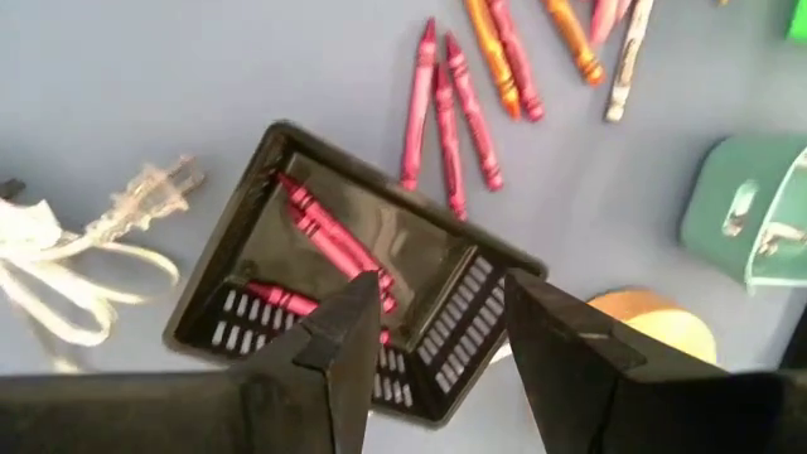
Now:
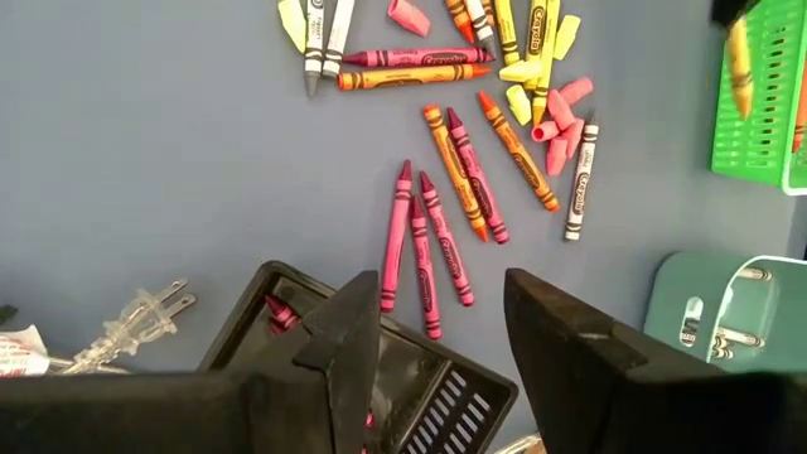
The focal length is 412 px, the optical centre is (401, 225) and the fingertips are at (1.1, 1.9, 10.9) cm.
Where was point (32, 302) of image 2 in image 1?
[38, 174]
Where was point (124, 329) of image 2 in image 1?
[133, 202]
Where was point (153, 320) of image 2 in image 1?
[163, 195]
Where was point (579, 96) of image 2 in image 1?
out of view
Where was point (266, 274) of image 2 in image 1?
[275, 134]
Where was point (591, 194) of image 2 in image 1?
[640, 65]
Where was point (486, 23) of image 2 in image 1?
out of view
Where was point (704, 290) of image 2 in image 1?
[758, 178]
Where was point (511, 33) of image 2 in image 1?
out of view
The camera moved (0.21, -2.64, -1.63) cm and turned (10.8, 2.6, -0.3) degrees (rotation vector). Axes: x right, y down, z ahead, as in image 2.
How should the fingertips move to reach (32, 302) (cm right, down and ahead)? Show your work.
Same point in image 1: (38, 174)
Lens distortion: small
Without the rotation = (38, 174) rotated by (-10.8, -2.6, 0.3) degrees = (6, 249)
Shift in y = 249 − 302 = -53 px
Pixels from centre = 249 − 225 = 24 px
Depth = (focal length × move down − pixels from centre × move ahead) / shift = (412 × (-2.64) − 24 × (-1.63)) / (-53) = (-1087.68 − (-39.12)) / (-53) = -1048.56 / (-53) = 19.8 cm
Right of the camera ≈ -18.0 cm
Down from the camera ≈ 3.7 cm
From the fingertips = (right, down, depth) − fingertips = (-18.0, 3.7, 19.8) − (1.1, 1.9, 10.9) = (-19.1, 1.8, 8.9) cm
Would closing now pinch that exact spot? no
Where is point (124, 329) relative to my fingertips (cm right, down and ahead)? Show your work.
Same point in image 1: (133, 202)
Lens distortion: small
Without the rotation = (133, 202) rotated by (-10.8, -2.6, 0.3) degrees = (103, 279)
Shift in y = 279 − 329 = -50 px
Pixels from centre = 279 − 225 = 54 px
Depth = (focal length × move down − pixels from centre × move ahead) / shift = (412 × (-2.64) − 54 × (-1.63)) / (-50) = (-1087.68 − (-88.02)) / (-50) = -999.66 / (-50) = 20.0 cm
Right of the camera ≈ -13.6 cm
Down from the camera ≈ 5.1 cm
From the fingertips = (right, down, depth) − fingertips = (-13.6, 5.1, 20.0) − (1.1, 1.9, 10.9) = (-14.7, 3.2, 9.1) cm
Would closing now pinch that exact spot? no
